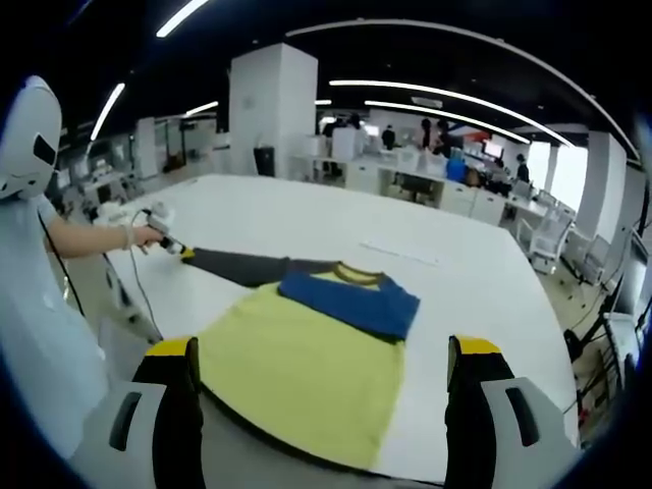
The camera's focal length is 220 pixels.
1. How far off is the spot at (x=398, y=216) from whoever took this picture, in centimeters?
The depth is 93.0 centimeters.
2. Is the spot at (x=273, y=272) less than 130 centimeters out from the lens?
Yes
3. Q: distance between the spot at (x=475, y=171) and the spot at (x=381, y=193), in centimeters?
Close to 126.5 centimeters.
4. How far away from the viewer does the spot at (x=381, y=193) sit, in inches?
The camera is 107.0 inches from the spot at (x=381, y=193).
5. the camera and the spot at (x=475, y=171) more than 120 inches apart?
No
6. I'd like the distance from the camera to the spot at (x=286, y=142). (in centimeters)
Roughly 283.3 centimeters.
